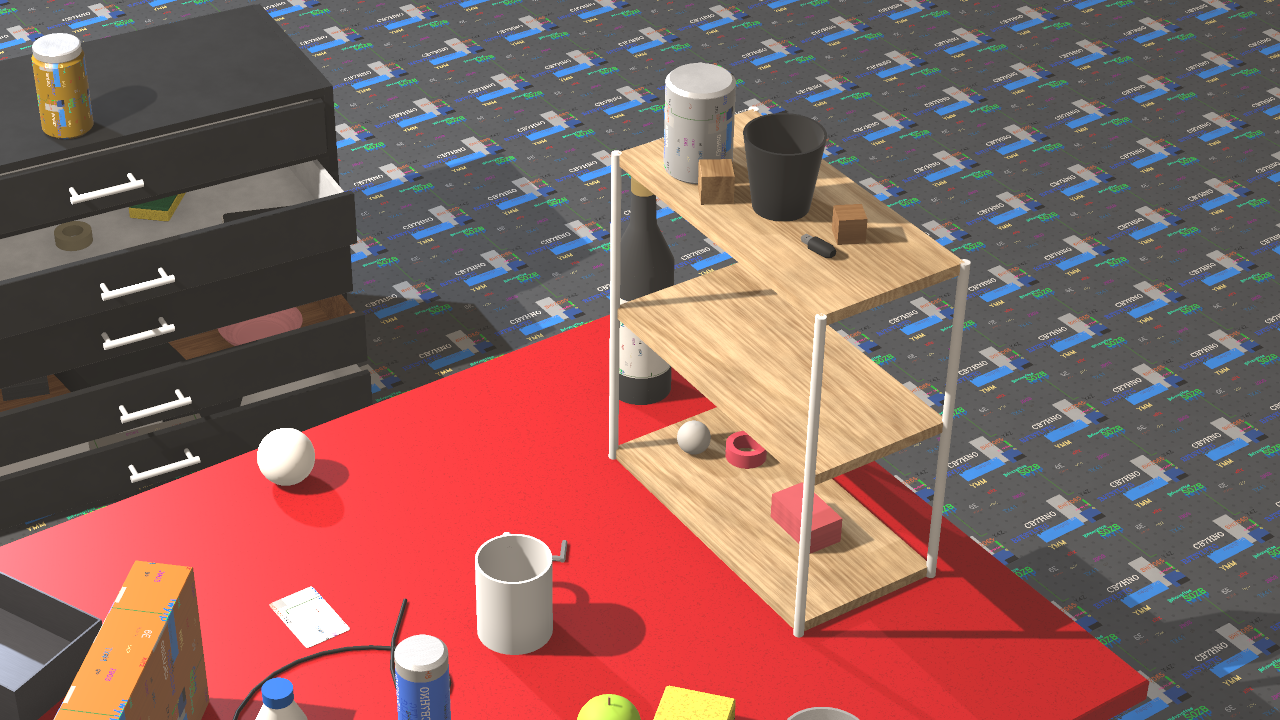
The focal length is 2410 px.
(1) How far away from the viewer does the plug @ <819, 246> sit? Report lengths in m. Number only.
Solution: 2.45
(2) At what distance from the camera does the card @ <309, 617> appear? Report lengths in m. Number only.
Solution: 2.62
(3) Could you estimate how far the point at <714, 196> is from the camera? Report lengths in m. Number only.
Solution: 2.53
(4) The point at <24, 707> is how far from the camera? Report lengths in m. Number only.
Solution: 2.46
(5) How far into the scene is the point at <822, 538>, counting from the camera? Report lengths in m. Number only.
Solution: 2.69
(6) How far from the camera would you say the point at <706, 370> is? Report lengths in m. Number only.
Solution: 2.63
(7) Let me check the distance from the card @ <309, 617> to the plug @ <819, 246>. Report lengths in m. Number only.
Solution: 0.69
